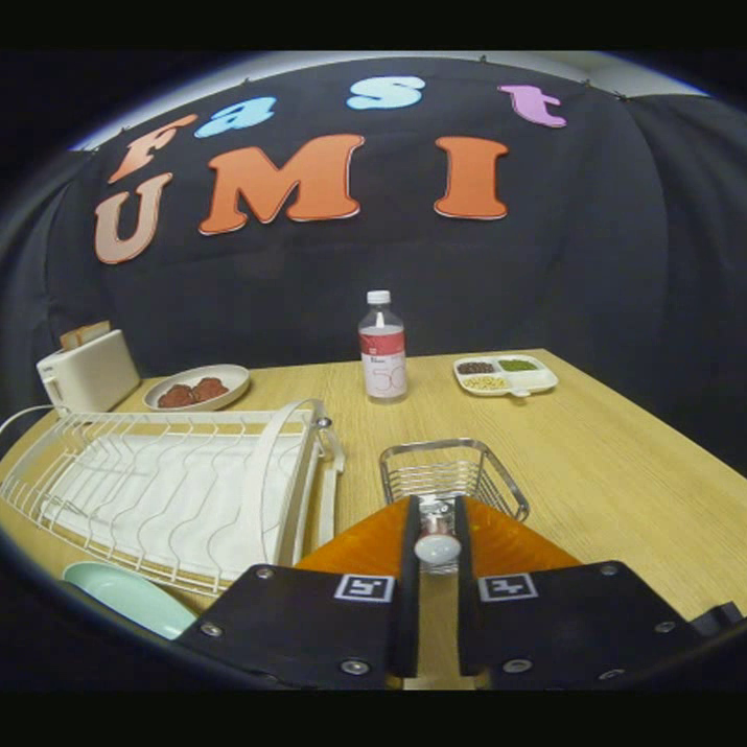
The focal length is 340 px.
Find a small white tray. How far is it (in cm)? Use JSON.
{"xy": [536, 379], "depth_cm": 52.7}
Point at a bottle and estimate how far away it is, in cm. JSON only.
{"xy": [382, 327], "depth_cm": 43.8}
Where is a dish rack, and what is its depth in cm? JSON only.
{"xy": [169, 489], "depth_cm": 27.2}
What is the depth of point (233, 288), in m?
0.575
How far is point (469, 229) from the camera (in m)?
0.585
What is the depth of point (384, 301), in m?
0.425
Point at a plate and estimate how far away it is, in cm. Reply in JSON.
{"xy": [234, 377], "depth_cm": 54.4}
